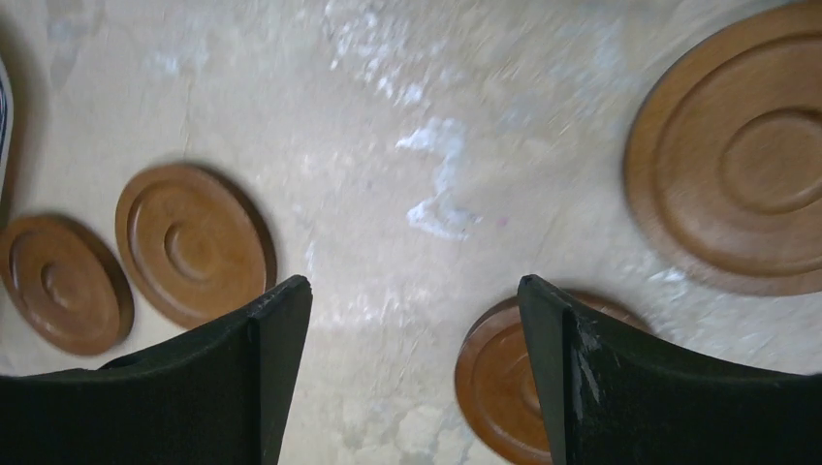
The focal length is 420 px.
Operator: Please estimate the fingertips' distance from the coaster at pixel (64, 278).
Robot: The coaster at pixel (64, 278) is 29.2 centimetres away.
